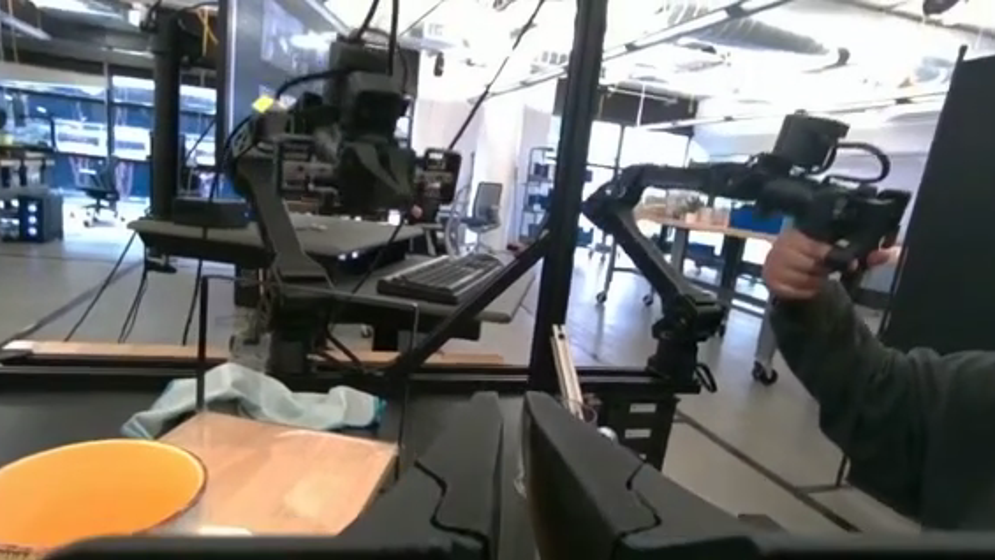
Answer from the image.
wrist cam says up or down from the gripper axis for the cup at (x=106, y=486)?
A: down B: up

A

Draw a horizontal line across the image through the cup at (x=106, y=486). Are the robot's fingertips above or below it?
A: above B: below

A

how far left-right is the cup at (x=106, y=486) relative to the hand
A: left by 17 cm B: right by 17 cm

A

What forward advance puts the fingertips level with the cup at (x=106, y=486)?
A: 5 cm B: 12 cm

B

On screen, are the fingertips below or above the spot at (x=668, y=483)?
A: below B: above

B

